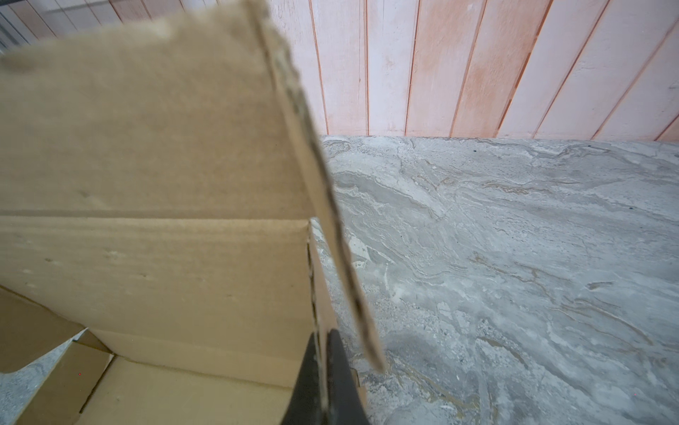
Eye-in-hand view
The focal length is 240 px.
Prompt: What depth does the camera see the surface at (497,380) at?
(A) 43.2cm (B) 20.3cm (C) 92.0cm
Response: B

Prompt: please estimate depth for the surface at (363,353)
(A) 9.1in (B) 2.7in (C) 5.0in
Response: A

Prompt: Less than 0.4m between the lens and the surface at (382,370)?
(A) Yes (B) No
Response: A

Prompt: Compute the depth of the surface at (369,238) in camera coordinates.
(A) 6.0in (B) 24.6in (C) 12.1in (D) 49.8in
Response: C

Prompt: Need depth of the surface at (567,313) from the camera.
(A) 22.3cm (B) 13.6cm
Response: A

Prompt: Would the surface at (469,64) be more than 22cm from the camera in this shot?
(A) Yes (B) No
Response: A

